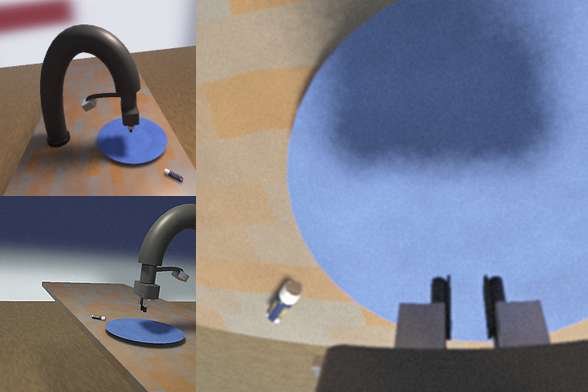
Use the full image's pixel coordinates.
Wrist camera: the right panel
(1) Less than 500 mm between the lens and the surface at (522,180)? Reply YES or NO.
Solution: YES
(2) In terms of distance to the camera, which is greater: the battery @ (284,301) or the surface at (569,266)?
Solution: the battery @ (284,301)
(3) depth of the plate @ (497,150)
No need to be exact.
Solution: 185 mm
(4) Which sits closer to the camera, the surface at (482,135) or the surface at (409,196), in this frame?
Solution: the surface at (482,135)
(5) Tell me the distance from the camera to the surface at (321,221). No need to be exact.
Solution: 216 mm
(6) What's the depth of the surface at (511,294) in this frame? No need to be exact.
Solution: 242 mm
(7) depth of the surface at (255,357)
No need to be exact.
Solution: 2247 mm
